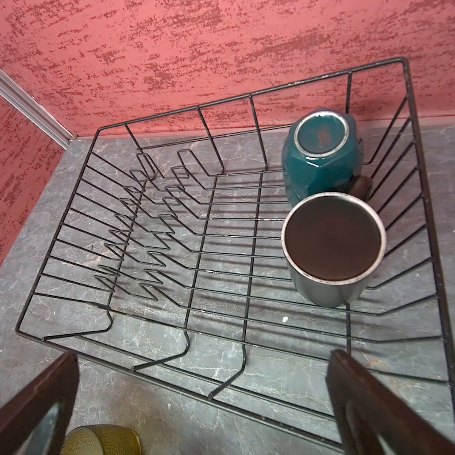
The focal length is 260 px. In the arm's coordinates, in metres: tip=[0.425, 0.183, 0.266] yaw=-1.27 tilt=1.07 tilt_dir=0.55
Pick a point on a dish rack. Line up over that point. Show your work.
Dish rack: pixel (163, 292)
Spot straight below the gripper: (290, 380)
Offset right in the picture: about -0.169 m
Offset up in the picture: about 0.114 m
Picture right, in the arm's axes = (cos(yaw), sin(yaw)) = (cos(-1.27), sin(-1.27)) = (0.296, -0.955)
Picture up, in the arm's axes = (-sin(yaw), cos(yaw)) = (0.955, 0.296)
Move = offset right * picture right + offset up * picture up = -0.169 * (0.296, -0.955) + 0.114 * (0.955, 0.296) = (0.059, 0.195) m
Goal = tip + move = (0.425, 0.183) + (0.059, 0.195) = (0.484, 0.378) m
Distance to move = sqrt(0.059^2 + 0.195^2) = 0.204 m
Already lined up (within 0.02 m)? 0.204 >= 0.02, so no
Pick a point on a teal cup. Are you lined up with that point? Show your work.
Teal cup: pixel (323, 147)
Spot straight below the gripper: (290, 380)
Offset right in the picture: about 0.081 m
Offset up in the picture: about 0.171 m
Picture right, in the arm's axes = (cos(yaw), sin(yaw)) = (cos(-1.27), sin(-1.27)) = (0.296, -0.955)
Picture up, in the arm's axes = (-sin(yaw), cos(yaw)) = (0.955, 0.296)
Move = offset right * picture right + offset up * picture up = 0.081 * (0.296, -0.955) + 0.171 * (0.955, 0.296) = (0.187, -0.027) m
Goal = tip + move = (0.425, 0.183) + (0.187, -0.027) = (0.612, 0.156) m
Distance to move = sqrt(0.187^2 + (-0.027)^2) = 0.189 m
Lined up (within 0.02 m)? 0.189 >= 0.02, so no
